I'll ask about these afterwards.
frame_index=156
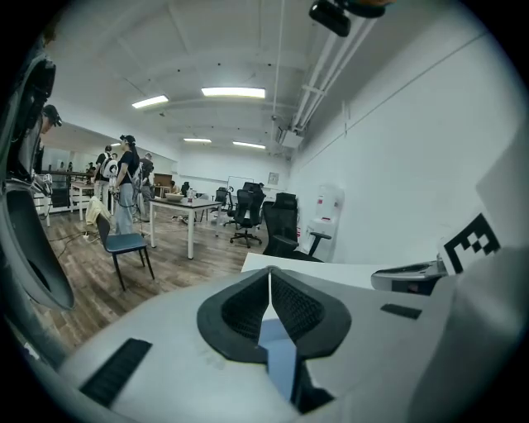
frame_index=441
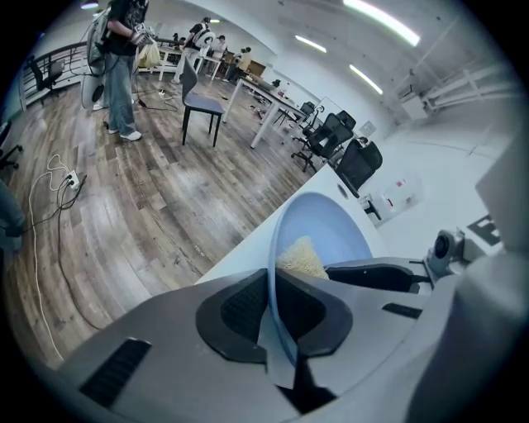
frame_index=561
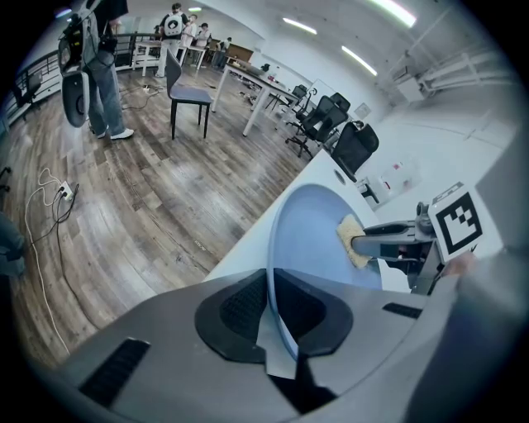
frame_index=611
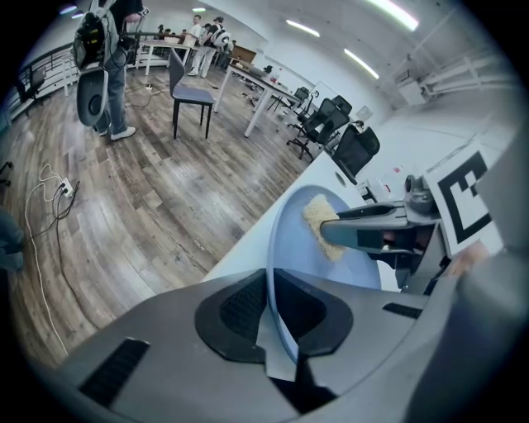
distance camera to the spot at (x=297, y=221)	15 cm
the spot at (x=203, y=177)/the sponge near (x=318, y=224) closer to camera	the sponge near (x=318, y=224)
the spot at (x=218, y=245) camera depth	81 cm
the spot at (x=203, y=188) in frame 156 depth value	507 cm
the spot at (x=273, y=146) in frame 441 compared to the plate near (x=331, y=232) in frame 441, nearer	the plate near (x=331, y=232) in frame 441
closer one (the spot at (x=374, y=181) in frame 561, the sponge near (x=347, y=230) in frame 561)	the sponge near (x=347, y=230) in frame 561
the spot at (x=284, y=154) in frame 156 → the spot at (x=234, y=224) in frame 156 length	347 cm
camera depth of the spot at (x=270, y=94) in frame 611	113 cm
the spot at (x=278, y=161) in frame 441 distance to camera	192 cm
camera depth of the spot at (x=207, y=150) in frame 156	488 cm
